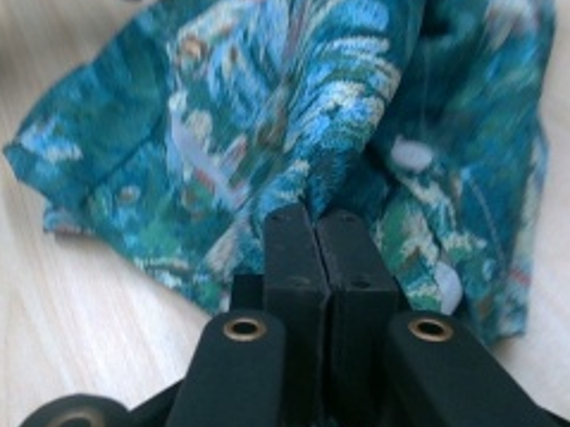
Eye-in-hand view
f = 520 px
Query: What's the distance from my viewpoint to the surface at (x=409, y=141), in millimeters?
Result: It's roughly 194 mm from the lens.
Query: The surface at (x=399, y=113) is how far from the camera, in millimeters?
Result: It's about 198 mm away.
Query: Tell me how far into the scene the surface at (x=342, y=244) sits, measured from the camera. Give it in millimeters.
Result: Maybe 93 mm.
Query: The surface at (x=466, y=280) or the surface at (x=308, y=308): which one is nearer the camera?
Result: That's the surface at (x=308, y=308).
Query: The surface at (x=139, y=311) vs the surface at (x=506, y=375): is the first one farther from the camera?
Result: Yep.
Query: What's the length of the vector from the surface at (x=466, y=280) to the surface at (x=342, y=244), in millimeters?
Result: roughly 79 mm
